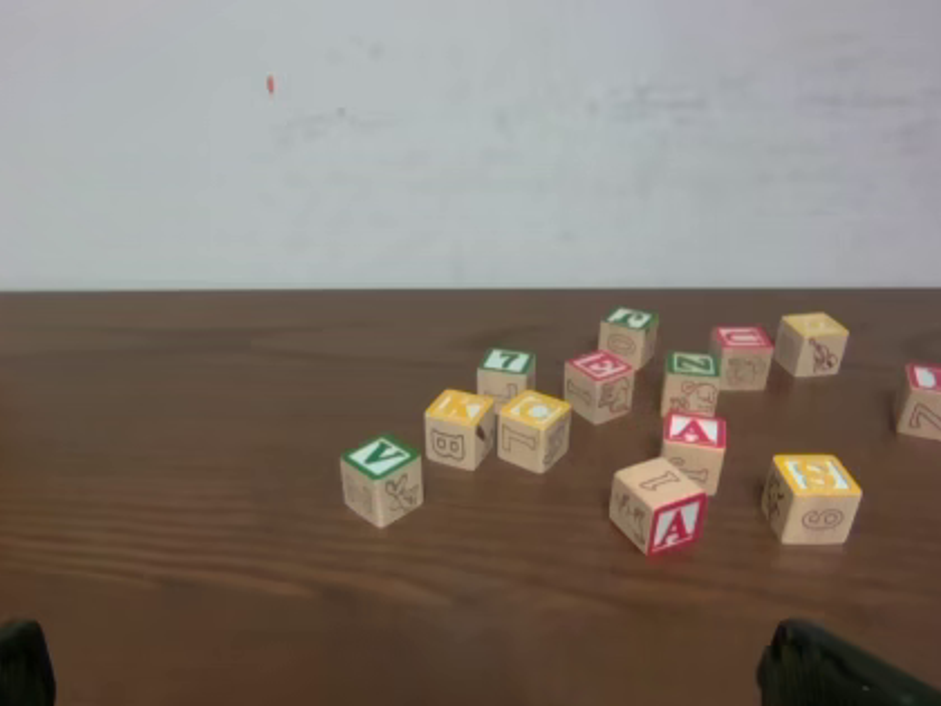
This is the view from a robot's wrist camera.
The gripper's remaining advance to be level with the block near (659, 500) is 20.1 cm.
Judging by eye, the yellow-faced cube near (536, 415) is 38.7 cm from the camera.
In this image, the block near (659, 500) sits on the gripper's right.
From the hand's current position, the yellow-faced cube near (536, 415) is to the right.
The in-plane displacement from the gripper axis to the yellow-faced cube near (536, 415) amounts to 7.3 cm to the right and 10.3 cm down.
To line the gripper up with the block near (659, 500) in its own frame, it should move 11.6 cm to the right and 10.8 cm down.
